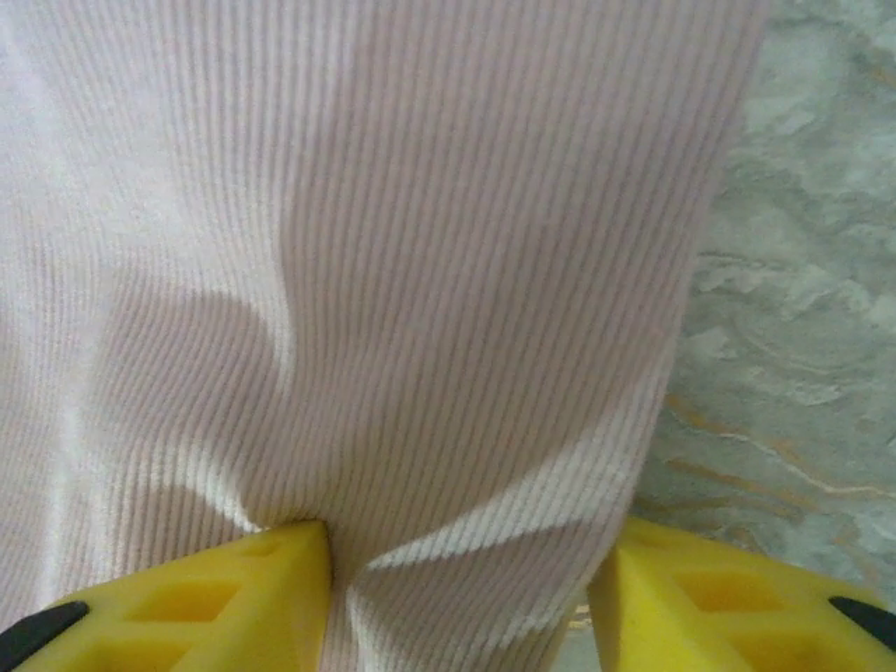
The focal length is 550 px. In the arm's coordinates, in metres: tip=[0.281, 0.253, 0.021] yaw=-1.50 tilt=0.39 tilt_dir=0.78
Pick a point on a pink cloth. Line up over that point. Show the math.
Pink cloth: at (420, 279)
Going straight down, the gripper lands at: (456, 543)
Error right in the image ~ -0.002 m
Error up in the image ~ 0.045 m
Image right, in the arm's axes = (cos(yaw), sin(yaw)) = (cos(-1.50), sin(-1.50)) = (0.071, -0.997)
Image up, in the arm's axes = (-sin(yaw), cos(yaw)) = (0.997, 0.071)
Move = error right * image right + error up * image up = -0.002 * (0.071, -0.997) + 0.045 * (0.997, 0.071) = (0.045, 0.005) m
Target = tip + move = (0.281, 0.253) + (0.045, 0.005) = (0.326, 0.258) m
Length of the move = sqrt(0.045**2 + 0.005**2) = 0.045 m
Lined up before moving (within 0.02 m)? 0.045 >= 0.02, so no
